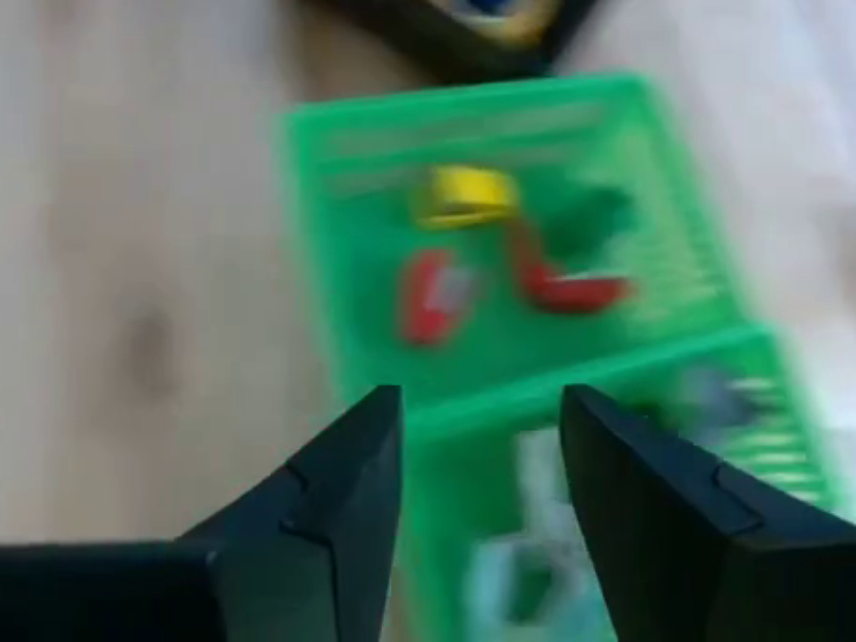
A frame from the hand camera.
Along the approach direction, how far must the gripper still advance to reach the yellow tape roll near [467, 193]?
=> The yellow tape roll near [467, 193]: 154 millimetres.
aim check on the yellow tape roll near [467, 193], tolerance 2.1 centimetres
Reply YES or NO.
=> YES
